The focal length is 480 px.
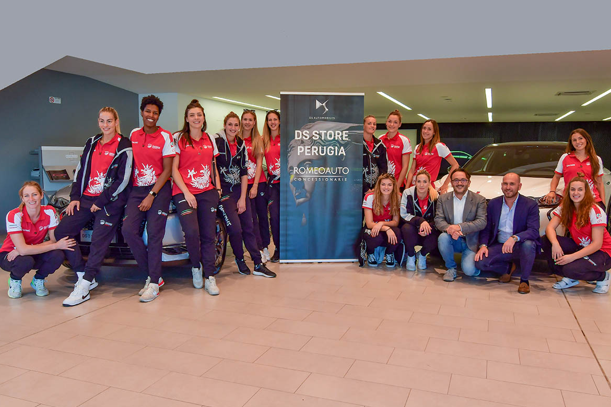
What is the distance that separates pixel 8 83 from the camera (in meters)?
6.52

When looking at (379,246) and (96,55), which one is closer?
(379,246)

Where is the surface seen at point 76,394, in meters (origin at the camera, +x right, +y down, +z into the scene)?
(-1.10, 0.92, 2.30)

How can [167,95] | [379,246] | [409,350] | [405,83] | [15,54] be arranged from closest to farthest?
[409,350], [379,246], [15,54], [405,83], [167,95]

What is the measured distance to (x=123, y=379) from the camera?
96.8 inches

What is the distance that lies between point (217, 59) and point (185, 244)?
5.16 m

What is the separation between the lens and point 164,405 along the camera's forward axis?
7.21 ft

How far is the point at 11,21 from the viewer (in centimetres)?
680

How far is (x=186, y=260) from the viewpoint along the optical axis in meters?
4.19

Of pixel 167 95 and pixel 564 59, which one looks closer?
pixel 564 59

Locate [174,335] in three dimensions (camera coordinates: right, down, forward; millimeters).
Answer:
(-841, 847, 3072)

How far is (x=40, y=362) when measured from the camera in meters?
2.66

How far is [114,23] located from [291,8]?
3.01 metres

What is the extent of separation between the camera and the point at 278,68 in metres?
8.40

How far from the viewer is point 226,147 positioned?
181 inches

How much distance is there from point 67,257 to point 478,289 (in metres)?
3.50

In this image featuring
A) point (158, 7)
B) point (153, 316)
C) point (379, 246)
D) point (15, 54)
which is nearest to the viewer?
point (153, 316)

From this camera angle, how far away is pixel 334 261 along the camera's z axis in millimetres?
5174

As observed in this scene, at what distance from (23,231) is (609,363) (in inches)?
165

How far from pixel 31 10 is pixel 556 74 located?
349 inches

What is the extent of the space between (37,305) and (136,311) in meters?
0.82

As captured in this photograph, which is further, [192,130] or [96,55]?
[96,55]

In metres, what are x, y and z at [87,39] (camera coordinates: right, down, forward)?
(-3.54, -2.67, 7.83)
